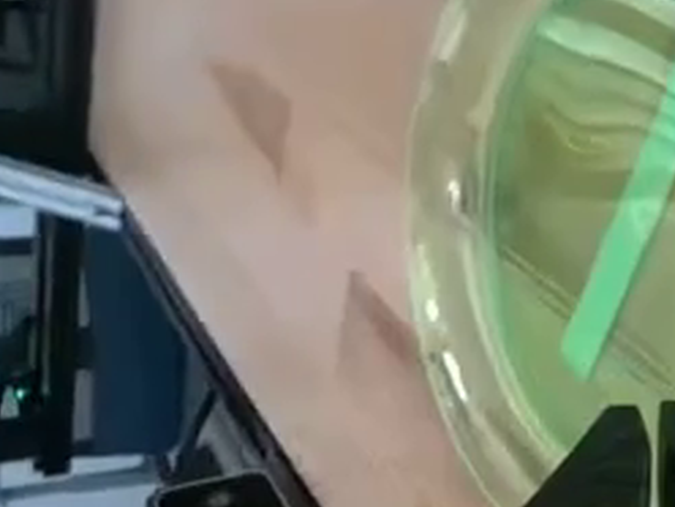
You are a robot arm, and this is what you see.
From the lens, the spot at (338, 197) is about 12.7 inches away.
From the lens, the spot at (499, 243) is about 9.2 inches away.
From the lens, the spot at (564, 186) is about 8.1 inches away.
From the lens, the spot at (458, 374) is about 9.9 inches away.
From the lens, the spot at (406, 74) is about 10.9 inches away.
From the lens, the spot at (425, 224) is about 10.5 inches away.
